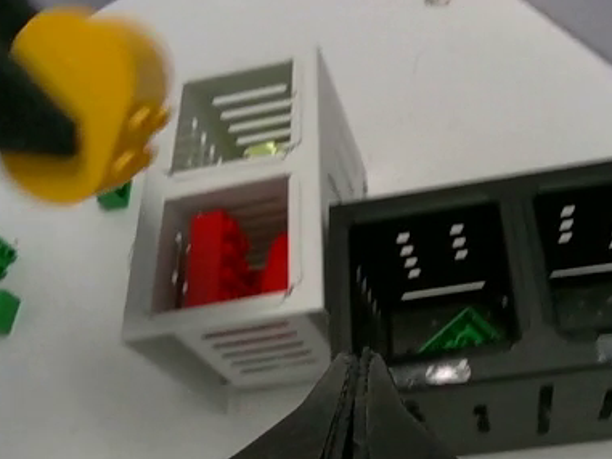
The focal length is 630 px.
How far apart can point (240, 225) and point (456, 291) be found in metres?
0.138

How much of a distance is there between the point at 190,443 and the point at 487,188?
0.861 feet

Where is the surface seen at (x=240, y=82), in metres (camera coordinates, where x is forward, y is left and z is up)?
(0.421, 0.040, 0.092)

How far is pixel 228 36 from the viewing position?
66.1 cm

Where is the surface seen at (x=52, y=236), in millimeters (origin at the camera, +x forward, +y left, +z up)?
(574, 217, -8)

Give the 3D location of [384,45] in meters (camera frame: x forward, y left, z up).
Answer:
(0.587, -0.073, 0.166)

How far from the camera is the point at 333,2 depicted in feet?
2.114

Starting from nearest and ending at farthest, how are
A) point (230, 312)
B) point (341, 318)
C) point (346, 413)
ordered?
point (346, 413), point (341, 318), point (230, 312)

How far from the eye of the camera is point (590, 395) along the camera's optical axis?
0.272 meters

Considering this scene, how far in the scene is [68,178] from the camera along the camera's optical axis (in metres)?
0.223

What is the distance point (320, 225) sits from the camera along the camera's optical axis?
0.328 metres

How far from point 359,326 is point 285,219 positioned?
0.102 metres

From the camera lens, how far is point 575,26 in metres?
0.520

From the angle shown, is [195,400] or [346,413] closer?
[346,413]

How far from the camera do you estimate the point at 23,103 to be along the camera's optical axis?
213 mm

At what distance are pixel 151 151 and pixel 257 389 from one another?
0.788 feet

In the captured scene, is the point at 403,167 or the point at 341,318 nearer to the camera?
the point at 341,318

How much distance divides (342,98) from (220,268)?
270mm

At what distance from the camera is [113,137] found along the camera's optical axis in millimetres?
217

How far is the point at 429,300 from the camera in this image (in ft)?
1.282

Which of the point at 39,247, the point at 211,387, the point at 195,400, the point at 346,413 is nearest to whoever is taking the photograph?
the point at 346,413

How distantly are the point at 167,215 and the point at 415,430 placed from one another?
0.293 metres

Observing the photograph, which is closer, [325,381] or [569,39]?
[325,381]
